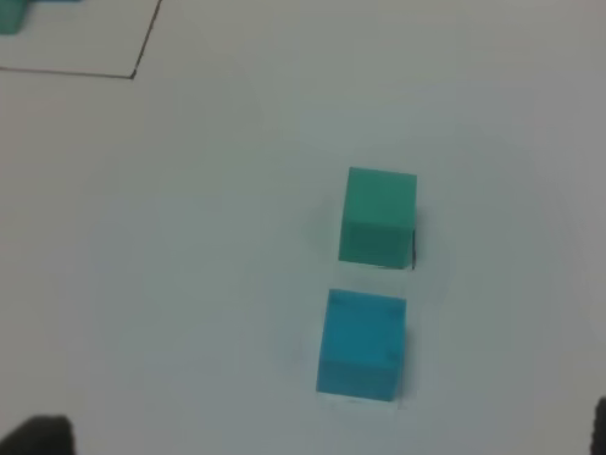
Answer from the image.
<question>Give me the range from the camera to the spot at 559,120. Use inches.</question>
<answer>19.9 in</answer>
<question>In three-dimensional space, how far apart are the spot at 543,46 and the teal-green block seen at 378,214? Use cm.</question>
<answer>24.3 cm</answer>
